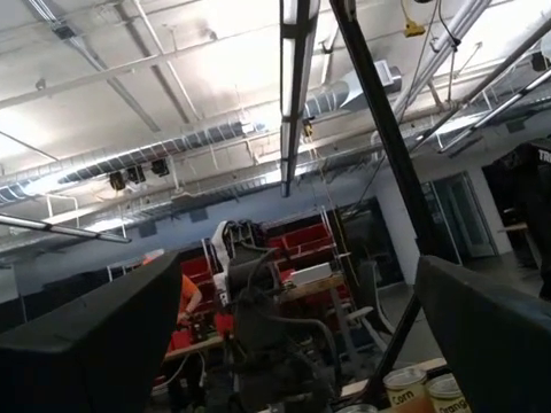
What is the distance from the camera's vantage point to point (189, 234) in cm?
490.4

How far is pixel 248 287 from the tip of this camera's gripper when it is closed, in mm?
392

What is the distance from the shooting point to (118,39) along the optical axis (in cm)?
261.4

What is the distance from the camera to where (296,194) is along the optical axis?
16.473 ft

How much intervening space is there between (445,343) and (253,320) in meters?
0.407

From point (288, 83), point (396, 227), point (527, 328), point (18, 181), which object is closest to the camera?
point (527, 328)

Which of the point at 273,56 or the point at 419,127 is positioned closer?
the point at 273,56

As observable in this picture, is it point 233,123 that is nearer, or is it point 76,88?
point 76,88

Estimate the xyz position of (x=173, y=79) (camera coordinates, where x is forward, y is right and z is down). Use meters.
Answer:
(3.168, -0.866, -1.081)

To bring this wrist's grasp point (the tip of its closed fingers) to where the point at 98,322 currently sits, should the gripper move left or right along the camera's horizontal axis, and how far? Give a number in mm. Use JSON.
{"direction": "left", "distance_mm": 40}

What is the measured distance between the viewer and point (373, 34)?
10.655ft

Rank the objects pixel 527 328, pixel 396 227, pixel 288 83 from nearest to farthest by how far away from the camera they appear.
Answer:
pixel 527 328, pixel 288 83, pixel 396 227

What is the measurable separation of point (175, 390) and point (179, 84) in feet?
8.315

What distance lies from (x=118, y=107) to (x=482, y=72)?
156.46 inches

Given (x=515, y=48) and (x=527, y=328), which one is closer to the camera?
(x=527, y=328)

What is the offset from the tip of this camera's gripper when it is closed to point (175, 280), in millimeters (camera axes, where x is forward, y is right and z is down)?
(-15, -36, -1)

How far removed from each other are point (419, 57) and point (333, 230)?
84.51 inches

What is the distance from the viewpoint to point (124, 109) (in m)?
3.364

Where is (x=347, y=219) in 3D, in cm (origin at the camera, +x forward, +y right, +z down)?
(479.0, 92.2, 17.1)

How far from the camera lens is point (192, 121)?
3.791 metres

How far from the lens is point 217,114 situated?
380.4 centimetres

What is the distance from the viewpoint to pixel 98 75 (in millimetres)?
2676

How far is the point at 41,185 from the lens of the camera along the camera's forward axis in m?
3.645

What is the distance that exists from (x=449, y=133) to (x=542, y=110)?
1.340m

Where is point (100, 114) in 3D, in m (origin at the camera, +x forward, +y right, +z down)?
(3.324, -1.572, -0.829)

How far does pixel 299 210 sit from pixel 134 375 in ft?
15.952

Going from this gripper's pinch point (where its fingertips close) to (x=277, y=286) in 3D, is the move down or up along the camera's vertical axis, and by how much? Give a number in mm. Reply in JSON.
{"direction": "down", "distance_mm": 94}
